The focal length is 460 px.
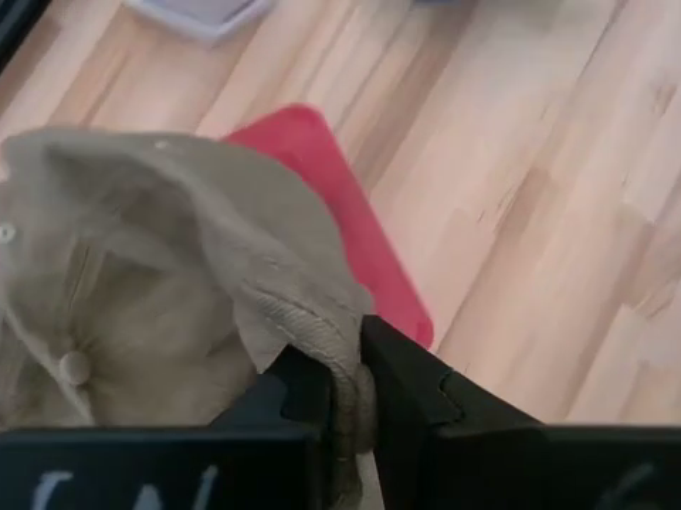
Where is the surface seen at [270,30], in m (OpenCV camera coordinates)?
(-0.055, -0.176, 0.355)

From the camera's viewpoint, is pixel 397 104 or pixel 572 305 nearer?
pixel 397 104

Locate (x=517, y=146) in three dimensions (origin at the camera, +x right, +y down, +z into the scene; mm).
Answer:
(152, -94, 410)

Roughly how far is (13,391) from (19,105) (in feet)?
0.67

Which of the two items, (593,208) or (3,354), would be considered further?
(593,208)

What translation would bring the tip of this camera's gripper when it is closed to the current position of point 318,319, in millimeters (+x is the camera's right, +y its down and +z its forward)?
(-6, -8, -26)

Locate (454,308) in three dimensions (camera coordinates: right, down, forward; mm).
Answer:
(94, 44, 391)

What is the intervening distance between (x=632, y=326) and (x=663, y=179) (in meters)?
0.14

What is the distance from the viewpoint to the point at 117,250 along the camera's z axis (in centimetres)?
21.7

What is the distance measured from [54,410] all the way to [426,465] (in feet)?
0.78

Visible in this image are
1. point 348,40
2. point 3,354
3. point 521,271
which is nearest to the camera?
point 3,354

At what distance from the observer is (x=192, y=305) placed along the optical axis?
239 millimetres

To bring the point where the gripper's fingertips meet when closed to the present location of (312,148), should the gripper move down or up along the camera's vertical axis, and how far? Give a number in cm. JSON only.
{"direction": "up", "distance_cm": 9.1}

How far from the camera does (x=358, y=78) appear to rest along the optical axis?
37.3 cm

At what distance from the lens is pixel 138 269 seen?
22.6 centimetres

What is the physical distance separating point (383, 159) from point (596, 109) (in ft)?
0.69

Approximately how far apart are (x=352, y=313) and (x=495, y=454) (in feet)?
0.17

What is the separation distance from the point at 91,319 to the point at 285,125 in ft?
0.54

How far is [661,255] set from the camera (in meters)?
0.45

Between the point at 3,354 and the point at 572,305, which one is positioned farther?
the point at 572,305

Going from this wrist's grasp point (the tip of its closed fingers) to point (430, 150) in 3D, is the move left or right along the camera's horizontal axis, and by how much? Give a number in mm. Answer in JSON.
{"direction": "right", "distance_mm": 72}

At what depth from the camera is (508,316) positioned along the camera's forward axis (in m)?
0.40

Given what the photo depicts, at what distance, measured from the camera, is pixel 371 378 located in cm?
8.8

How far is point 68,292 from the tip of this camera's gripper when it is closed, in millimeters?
171

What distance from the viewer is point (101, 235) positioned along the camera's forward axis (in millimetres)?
211

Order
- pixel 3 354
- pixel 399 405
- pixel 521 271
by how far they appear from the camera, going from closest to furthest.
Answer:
pixel 399 405 < pixel 3 354 < pixel 521 271

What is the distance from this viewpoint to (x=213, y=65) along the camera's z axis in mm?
343
